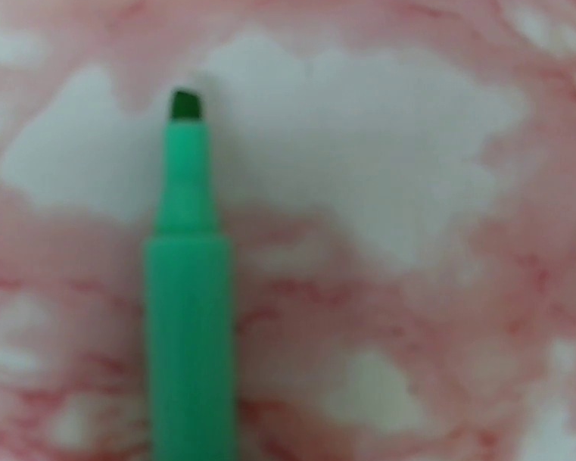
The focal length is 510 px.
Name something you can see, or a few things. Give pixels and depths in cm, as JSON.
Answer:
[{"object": "green pen", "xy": [190, 365], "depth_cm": 7.8}]

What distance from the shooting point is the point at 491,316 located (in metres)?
0.103

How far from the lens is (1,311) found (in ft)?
0.275

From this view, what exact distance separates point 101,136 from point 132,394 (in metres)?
0.049

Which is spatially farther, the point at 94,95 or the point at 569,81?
the point at 569,81

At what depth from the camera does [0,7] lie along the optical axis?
0.086m

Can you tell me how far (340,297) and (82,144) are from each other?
0.187 ft

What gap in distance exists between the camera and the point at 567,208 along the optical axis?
10.9 centimetres

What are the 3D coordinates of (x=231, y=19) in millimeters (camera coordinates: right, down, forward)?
(-10, -43, 95)

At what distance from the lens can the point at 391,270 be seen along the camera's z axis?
9.9 centimetres

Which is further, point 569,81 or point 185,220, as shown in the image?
point 569,81

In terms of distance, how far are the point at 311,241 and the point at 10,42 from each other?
0.240 feet

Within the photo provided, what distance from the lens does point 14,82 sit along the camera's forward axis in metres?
0.086

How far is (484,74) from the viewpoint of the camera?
4.16 inches

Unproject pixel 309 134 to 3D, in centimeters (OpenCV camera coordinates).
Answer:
(0.4, -1.8, 9.7)

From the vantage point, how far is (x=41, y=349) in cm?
8.5

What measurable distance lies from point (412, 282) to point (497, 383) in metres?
0.033
